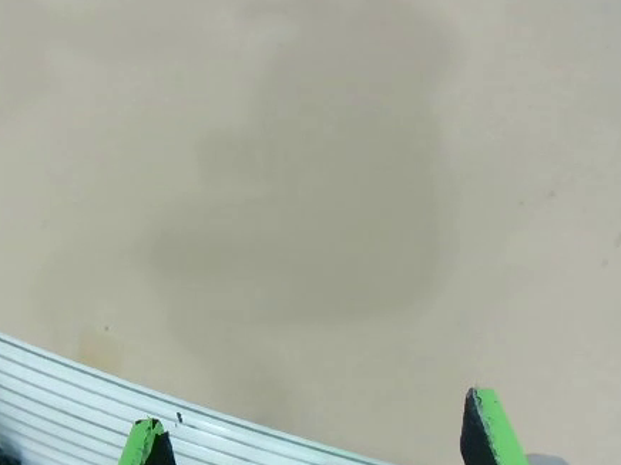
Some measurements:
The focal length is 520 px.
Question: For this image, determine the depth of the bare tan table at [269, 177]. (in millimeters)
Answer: 375 millimeters

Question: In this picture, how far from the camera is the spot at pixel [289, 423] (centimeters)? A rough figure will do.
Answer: 46 centimeters

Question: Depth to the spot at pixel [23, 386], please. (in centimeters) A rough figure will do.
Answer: 62 centimeters

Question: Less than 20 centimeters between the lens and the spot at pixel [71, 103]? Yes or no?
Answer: No

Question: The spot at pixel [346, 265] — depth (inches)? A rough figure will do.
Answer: 16 inches

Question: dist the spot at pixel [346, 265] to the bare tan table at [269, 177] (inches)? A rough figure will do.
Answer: 4 inches

